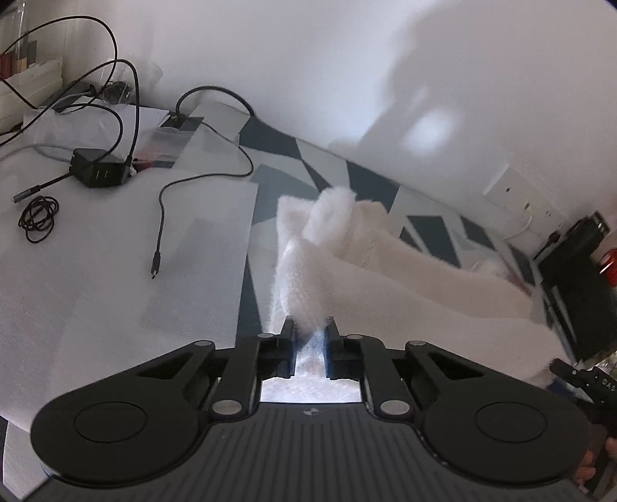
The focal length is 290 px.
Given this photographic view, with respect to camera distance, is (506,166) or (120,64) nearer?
(120,64)

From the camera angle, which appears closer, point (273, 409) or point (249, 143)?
point (273, 409)

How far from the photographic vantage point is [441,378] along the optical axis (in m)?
0.069

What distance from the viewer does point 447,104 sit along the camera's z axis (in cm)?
40.2

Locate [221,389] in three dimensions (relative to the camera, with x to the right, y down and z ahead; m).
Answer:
(-0.023, 0.035, 0.067)

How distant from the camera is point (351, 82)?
39.7cm

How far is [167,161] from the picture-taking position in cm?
32.8

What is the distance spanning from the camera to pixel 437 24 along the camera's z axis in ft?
0.987

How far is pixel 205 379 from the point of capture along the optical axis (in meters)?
0.076

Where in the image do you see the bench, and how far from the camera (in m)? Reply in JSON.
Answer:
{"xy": [116, 294], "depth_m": 0.202}

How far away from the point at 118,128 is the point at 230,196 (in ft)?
0.738

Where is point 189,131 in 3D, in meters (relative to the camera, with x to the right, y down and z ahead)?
(-0.180, -0.183, 0.375)

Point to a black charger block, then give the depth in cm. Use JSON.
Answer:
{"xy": [98, 172], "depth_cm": 25.1}

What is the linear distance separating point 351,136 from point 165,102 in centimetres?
33.6

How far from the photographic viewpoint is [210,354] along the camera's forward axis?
85mm

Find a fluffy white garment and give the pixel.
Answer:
(386, 278)

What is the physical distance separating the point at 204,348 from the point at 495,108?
55.9 centimetres

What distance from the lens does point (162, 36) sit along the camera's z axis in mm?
326

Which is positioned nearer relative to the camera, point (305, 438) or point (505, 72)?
point (305, 438)

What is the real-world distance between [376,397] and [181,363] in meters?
0.060
